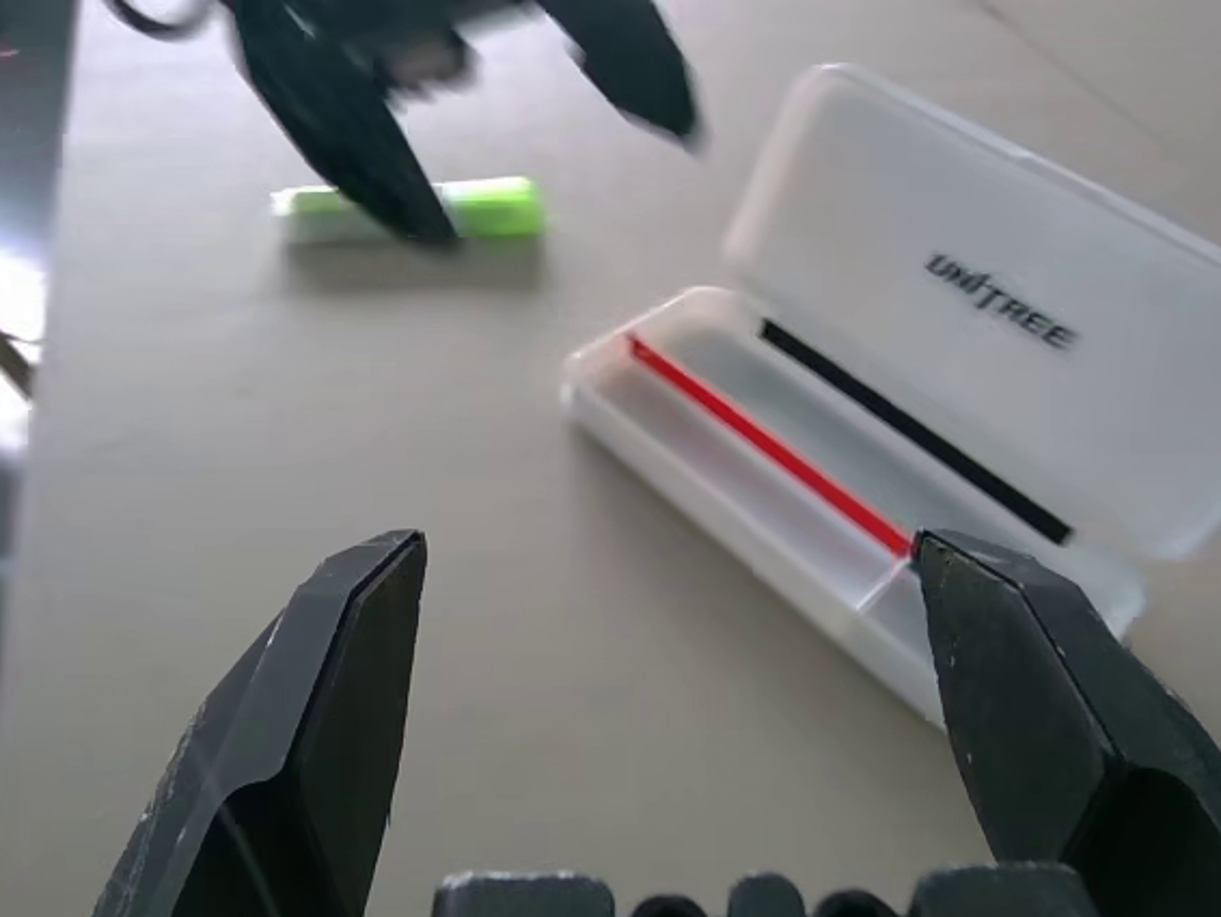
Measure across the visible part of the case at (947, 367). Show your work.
Actual size: about 19.6 cm
Endpoints: (742, 197), (1178, 557)
Size in pixels = sqrt((1178 - 742)^2 + (557 - 197)^2) = 565 px
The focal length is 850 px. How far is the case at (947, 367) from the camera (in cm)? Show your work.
Distance from the camera = focal length * actual size / size in pixels = 850 * 19.6 / 565 = 29.5 cm
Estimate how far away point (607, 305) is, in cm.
35.3
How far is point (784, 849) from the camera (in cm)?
22.1
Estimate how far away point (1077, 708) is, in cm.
8.1
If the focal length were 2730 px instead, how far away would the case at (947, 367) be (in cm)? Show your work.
Distance from the camera = focal length * actual size / size in pixels = 2730 * 19.6 / 565 = 94.7 cm
